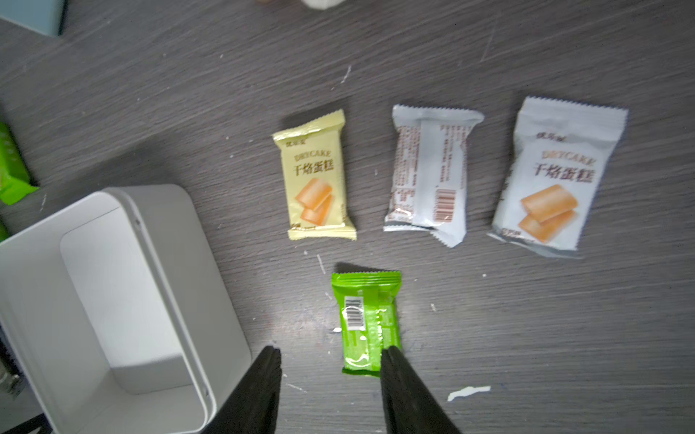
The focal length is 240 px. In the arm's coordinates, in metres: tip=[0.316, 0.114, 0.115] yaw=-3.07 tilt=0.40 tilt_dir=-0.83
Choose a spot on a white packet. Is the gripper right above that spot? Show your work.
White packet: pixel (428, 190)
Going straight down, the gripper lands at: (373, 264)
Offset right in the picture ≈ 0.037 m
Offset up in the picture ≈ 0.056 m
Picture right, in the arm's axes = (cos(yaw), sin(yaw)) = (cos(-3.07), sin(-3.07)) = (-0.997, -0.072)
Picture up, in the arm's axes = (-sin(yaw), cos(yaw)) = (0.072, -0.997)
Move = offset right × picture right + offset up × picture up = 0.037 × (-0.997, -0.072) + 0.056 × (0.072, -0.997) = (-0.033, -0.058) m
New position = tip + move = (0.316, 0.114) + (-0.033, -0.058) = (0.283, 0.056) m
Length of the move = √((-0.033)² + (-0.058)²) = 0.067 m
Lined up (within 0.02 m)? 0.067 ≥ 0.02, so no
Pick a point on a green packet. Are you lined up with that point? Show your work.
Green packet: pixel (365, 291)
Going straight down, the gripper lands at: (373, 264)
Offset right in the picture ≈ -0.004 m
Offset up in the picture ≈ -0.018 m
Picture right, in the arm's axes = (cos(yaw), sin(yaw)) = (cos(-3.07), sin(-3.07)) = (-0.997, -0.072)
Picture up, in the arm's axes = (-sin(yaw), cos(yaw)) = (0.072, -0.997)
Move = offset right × picture right + offset up × picture up = -0.004 × (-0.997, -0.072) + (-0.018) × (0.072, -0.997) = (0.003, 0.018) m
New position = tip + move = (0.316, 0.114) + (0.003, 0.018) = (0.319, 0.132) m
Length of the move = √(0.003² + 0.018²) = 0.018 m
Lined up (within 0.02 m)? 0.018 < 0.02, so yes
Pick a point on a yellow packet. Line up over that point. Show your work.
Yellow packet: pixel (307, 143)
Going straight down, the gripper lands at: (373, 264)
Offset right in the picture ≈ -0.048 m
Offset up in the picture ≈ 0.087 m
Picture right, in the arm's axes = (cos(yaw), sin(yaw)) = (cos(-3.07), sin(-3.07)) = (-0.997, -0.072)
Picture up, in the arm's axes = (-sin(yaw), cos(yaw)) = (0.072, -0.997)
Move = offset right × picture right + offset up × picture up = -0.048 × (-0.997, -0.072) + 0.087 × (0.072, -0.997) = (0.054, -0.083) m
New position = tip + move = (0.316, 0.114) + (0.054, -0.083) = (0.370, 0.031) m
Length of the move = √(0.054² + (-0.083)²) = 0.099 m
Lined up already (within 0.02 m)? 0.099 ≥ 0.02, so no
